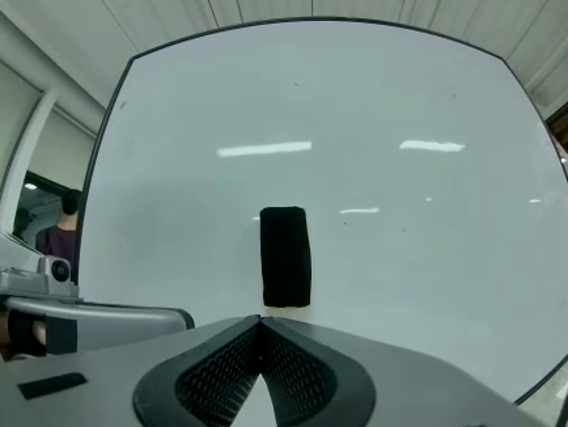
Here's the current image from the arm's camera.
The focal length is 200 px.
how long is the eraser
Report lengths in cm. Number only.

12.7

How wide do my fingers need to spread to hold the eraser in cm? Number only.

6.3

